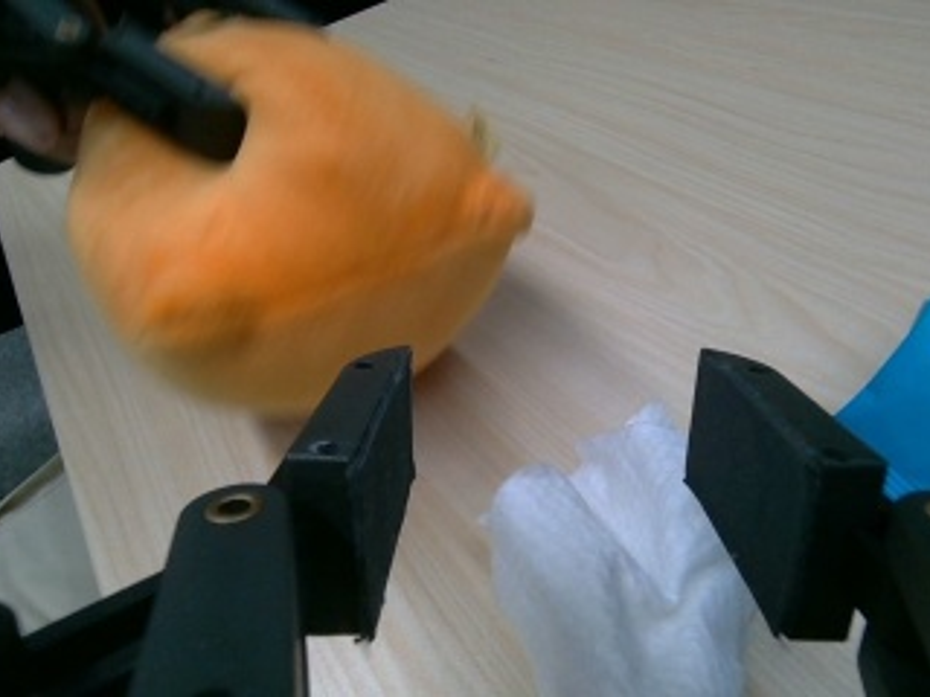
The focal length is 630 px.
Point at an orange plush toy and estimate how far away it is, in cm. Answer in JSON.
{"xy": [289, 259], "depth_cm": 15.9}
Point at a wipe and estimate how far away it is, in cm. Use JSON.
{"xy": [620, 590], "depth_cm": 12.0}
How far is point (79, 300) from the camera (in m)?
0.332
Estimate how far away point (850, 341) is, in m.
0.223
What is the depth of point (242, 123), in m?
0.165
